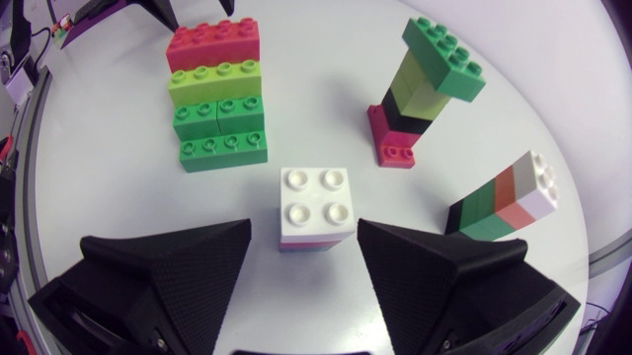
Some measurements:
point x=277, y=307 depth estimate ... 11.7 centimetres
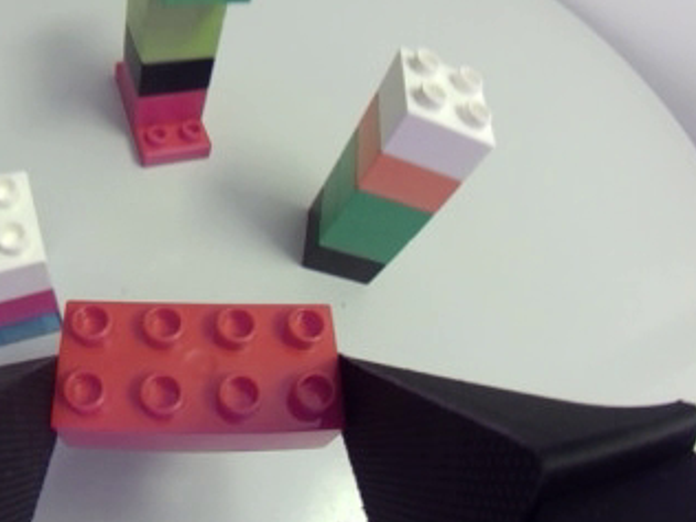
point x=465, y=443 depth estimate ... 7.0 centimetres
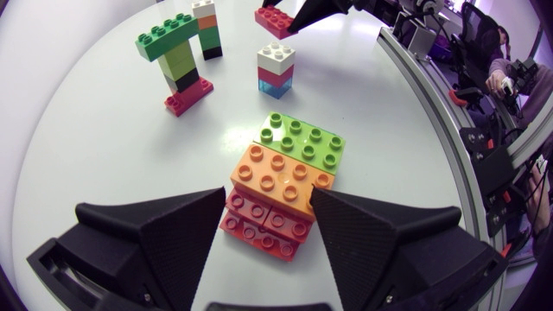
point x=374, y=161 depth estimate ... 19.3 centimetres
